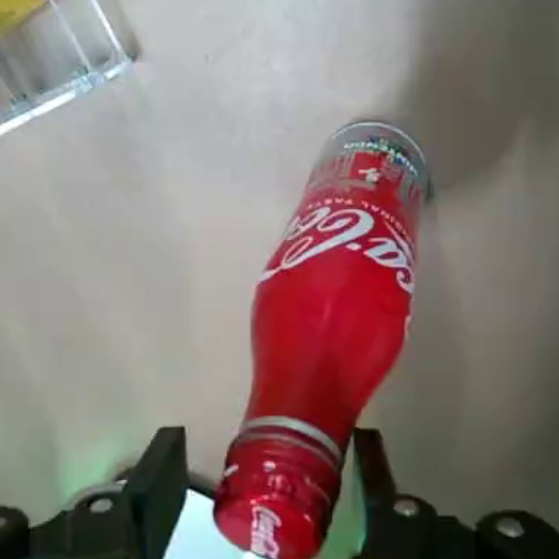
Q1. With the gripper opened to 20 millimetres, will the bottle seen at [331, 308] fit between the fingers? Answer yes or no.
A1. no

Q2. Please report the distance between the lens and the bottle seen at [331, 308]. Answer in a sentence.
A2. The bottle seen at [331, 308] lies at roughly 160 millimetres from the camera.

